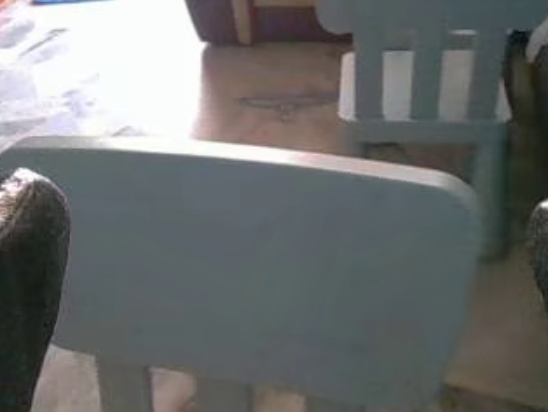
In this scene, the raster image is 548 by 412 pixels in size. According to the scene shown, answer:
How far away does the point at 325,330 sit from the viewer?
53.2cm

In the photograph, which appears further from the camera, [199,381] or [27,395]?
[199,381]

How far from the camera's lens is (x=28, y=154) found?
1.763 ft

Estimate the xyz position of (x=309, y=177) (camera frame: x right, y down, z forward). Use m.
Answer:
(0.024, -0.020, 0.486)

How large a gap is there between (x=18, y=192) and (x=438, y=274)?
1.413 ft

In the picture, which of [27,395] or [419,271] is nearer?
[27,395]

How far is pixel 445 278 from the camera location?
0.490 m

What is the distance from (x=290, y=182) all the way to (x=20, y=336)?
1.357 feet

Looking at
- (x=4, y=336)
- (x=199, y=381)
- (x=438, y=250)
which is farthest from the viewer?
(x=199, y=381)

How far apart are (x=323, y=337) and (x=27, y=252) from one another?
46.7cm

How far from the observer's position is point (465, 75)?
118.7 cm

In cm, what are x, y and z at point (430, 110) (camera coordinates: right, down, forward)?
(26.1, -16.2, 119.8)

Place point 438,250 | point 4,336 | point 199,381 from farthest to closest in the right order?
point 199,381 > point 438,250 > point 4,336

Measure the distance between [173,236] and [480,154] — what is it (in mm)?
844

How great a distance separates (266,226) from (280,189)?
3.1cm

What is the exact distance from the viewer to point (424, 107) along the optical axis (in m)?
1.197

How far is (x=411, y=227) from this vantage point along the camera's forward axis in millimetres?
482

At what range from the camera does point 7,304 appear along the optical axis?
0.250ft

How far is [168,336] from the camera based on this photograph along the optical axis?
0.574 m

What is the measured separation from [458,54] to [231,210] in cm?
80.8

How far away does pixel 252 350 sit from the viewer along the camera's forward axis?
21.95 inches

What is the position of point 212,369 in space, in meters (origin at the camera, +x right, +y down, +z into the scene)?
(-0.050, 0.131, 0.577)

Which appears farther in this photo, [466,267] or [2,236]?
[466,267]
